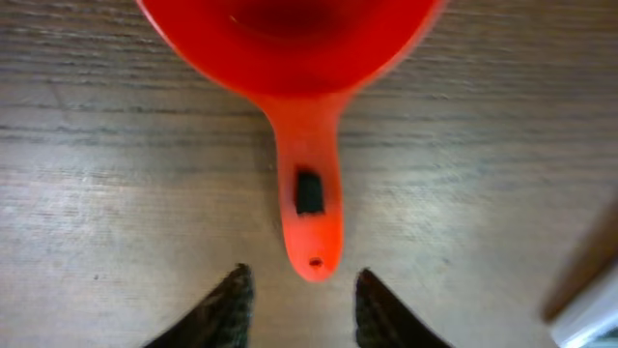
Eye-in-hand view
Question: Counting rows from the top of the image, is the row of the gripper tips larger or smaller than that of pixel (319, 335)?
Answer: smaller

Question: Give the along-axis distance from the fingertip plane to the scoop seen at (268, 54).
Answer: 0.009 meters

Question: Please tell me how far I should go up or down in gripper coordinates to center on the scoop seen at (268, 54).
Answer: 0.065 meters up

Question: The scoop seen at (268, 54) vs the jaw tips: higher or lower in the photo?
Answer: higher

